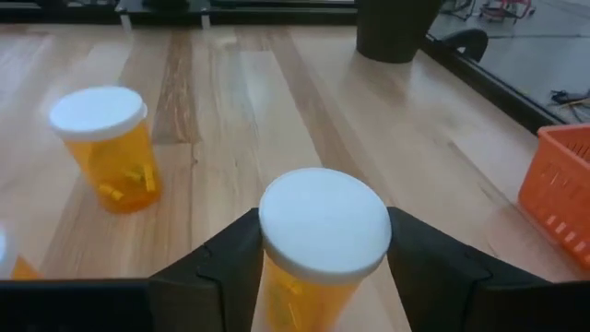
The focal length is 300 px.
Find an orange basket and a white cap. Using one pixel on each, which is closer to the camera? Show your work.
Orange basket: pixel (554, 195), depth ≈ 18.9 cm
White cap: pixel (323, 212), depth ≈ 9.6 cm
Comparison: 9.6 < 18.9
Closer to the camera: white cap
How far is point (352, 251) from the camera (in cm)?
8.6
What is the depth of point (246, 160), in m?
0.234
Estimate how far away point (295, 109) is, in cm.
29.5
